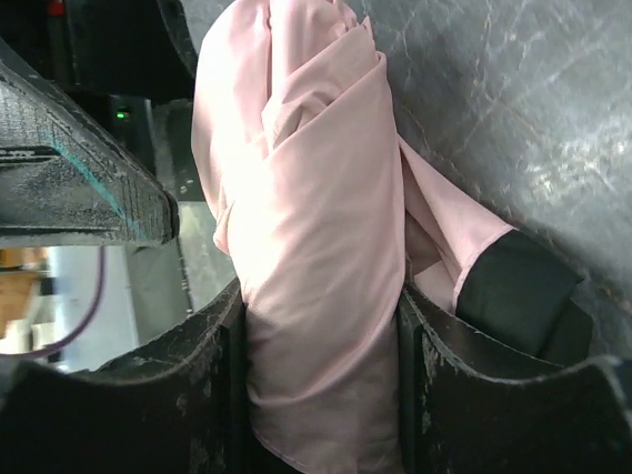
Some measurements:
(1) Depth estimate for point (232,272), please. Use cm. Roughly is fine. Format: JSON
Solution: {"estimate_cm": 25}
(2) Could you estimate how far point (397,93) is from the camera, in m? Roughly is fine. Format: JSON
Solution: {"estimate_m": 0.15}
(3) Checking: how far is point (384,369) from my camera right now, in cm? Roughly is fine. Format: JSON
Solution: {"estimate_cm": 11}
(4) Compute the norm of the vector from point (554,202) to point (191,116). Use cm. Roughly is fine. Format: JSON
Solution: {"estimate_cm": 16}
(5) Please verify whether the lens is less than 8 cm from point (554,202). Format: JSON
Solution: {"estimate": false}
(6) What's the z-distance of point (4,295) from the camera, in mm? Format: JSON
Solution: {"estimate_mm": 2498}
